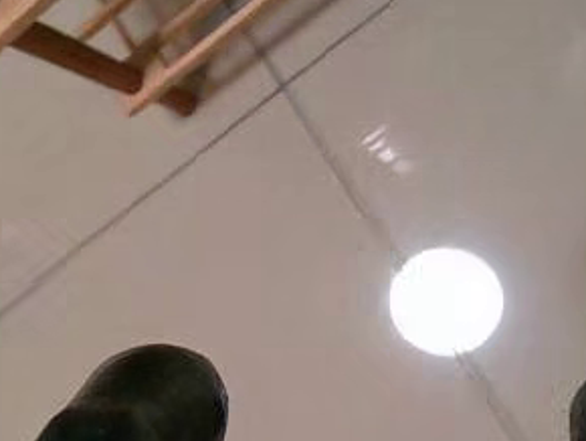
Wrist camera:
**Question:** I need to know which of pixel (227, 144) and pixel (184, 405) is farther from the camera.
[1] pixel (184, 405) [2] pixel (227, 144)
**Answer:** 2

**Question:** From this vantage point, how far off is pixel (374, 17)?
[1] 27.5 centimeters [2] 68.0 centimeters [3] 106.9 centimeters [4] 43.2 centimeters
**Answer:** 2

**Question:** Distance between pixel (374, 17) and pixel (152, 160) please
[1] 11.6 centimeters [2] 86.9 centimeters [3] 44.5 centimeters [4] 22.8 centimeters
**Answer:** 4

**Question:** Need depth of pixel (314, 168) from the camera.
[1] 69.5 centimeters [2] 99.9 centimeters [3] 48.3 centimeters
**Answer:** 1

